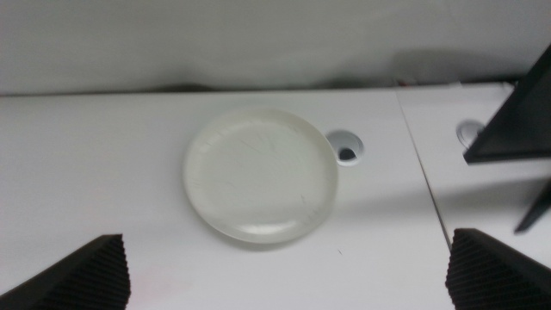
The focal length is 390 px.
Does the white bowl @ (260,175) appear on the right-hand side relative to the gripper? Answer in JSON.
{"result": false}

Would moving the gripper 9in in its pointing direction leave it still before the white bowl? Answer in JSON.
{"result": true}

